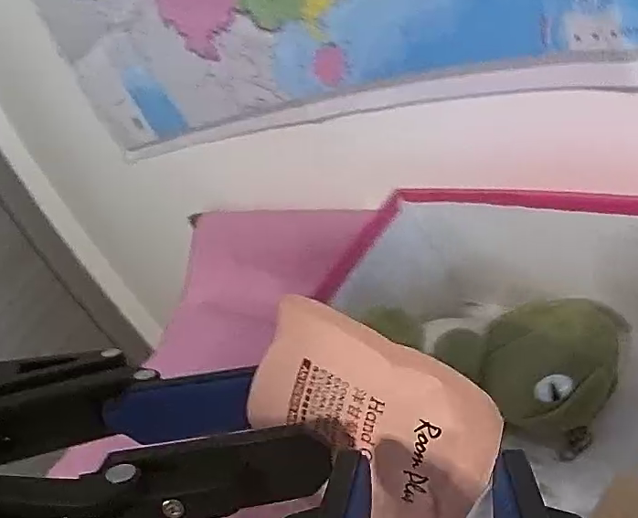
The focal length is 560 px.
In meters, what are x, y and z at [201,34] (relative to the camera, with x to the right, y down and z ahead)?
(-0.103, -0.185, 0.435)

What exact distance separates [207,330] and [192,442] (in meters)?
0.43

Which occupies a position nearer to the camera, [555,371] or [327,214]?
[555,371]

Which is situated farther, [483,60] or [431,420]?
[483,60]

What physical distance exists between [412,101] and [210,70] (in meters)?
0.21

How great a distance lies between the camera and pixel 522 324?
0.24m

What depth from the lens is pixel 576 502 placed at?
8.06 inches

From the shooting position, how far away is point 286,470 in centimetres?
12.7

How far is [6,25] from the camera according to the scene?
2.684 ft

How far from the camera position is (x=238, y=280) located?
566 mm

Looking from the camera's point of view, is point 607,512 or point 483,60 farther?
point 483,60

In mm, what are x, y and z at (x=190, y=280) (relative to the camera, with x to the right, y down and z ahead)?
(-146, 22, 626)

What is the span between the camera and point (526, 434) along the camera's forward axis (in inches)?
9.65

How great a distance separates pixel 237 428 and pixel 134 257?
106.2cm

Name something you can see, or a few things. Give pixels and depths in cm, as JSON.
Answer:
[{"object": "green frog plush", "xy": [547, 366], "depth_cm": 22.2}]

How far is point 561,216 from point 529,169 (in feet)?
0.25

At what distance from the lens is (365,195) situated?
43.5 cm

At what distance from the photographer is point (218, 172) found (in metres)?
0.59
